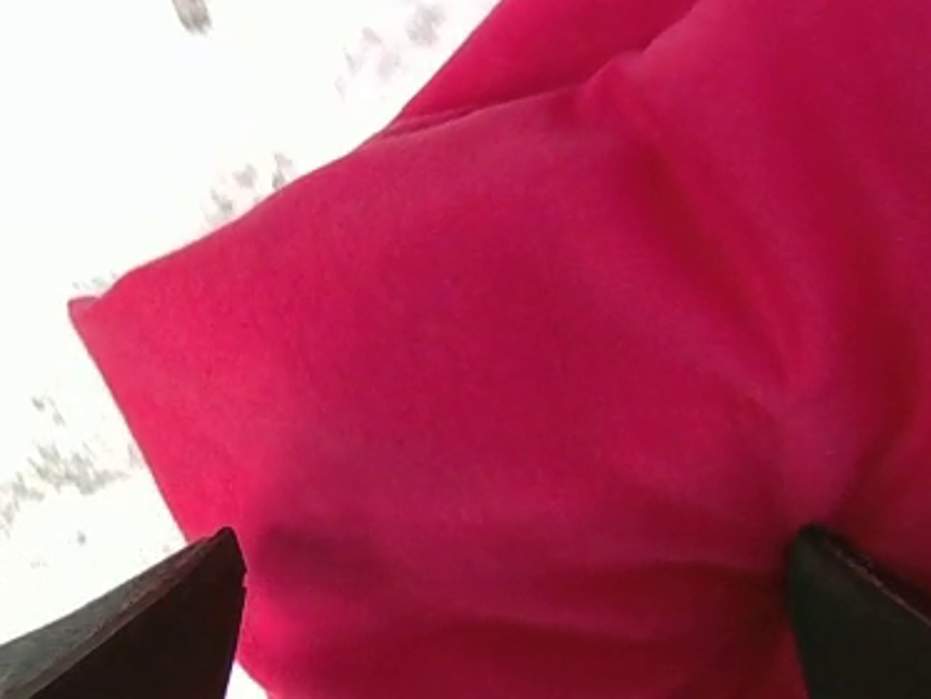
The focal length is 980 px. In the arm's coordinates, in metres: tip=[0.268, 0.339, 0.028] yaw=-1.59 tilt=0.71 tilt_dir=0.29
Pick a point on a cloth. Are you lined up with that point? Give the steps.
Cloth: pixel (867, 190)
Going straight down, the gripper lands at: (514, 567)
Gap right in the image ≈ 0.047 m
Gap up in the image ≈ 0.055 m
Image right, in the arm's axes = (cos(yaw), sin(yaw)) = (cos(-1.59), sin(-1.59)) = (-0.019, -1.000)
Image up, in the arm's axes = (-sin(yaw), cos(yaw)) = (1.000, -0.019)
Move = gap right × image right + gap up × image up = 0.047 × (-0.019, -1.000) + 0.055 × (1.000, -0.019) = (0.054, -0.048) m
New position = tip + move = (0.268, 0.339) + (0.054, -0.048) = (0.322, 0.291) m
Distance to move = √(0.054² + (-0.048)²) = 0.072 m
Lined up (within 0.02 m)? 0.072 ≥ 0.02, so no
